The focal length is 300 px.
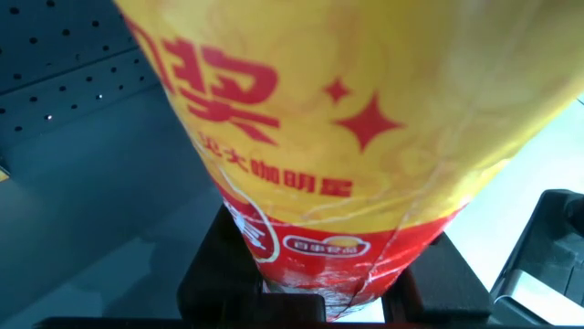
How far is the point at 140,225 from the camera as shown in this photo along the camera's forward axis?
26.5cm

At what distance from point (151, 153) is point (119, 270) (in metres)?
0.116

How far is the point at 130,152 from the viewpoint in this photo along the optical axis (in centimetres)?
30.1

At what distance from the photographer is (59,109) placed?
292 millimetres

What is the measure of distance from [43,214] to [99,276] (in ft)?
0.259

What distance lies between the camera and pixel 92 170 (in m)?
0.284

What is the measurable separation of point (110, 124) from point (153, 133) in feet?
0.151

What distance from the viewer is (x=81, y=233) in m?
0.252

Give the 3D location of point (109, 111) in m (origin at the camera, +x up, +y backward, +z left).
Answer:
(0.063, -0.323, 0.198)

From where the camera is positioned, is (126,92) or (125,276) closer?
(125,276)

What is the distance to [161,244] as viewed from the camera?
26.0 centimetres

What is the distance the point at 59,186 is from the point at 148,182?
0.076 meters

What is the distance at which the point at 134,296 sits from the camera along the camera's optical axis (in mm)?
233

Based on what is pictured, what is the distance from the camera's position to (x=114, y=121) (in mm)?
318

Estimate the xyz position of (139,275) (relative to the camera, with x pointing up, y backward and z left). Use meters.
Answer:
(-0.088, -0.242, 0.125)

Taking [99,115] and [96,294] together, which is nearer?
[96,294]

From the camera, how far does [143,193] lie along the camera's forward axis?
281 mm

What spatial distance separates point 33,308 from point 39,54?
0.205 m

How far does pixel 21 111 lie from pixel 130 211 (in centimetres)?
13.6

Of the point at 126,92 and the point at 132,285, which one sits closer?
the point at 132,285

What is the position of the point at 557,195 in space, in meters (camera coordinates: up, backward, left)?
(-0.041, -0.458, -0.413)
